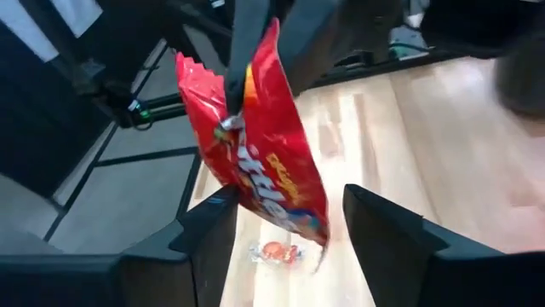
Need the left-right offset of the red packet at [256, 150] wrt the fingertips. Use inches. left 0.6
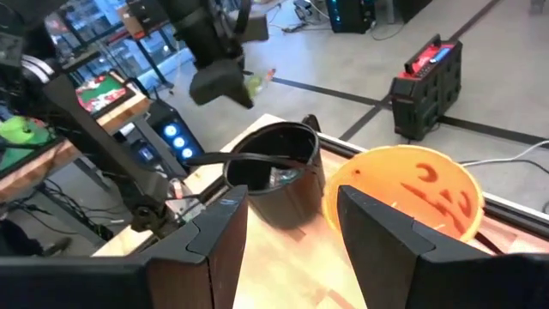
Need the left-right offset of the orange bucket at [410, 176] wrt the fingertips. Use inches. right 7.6
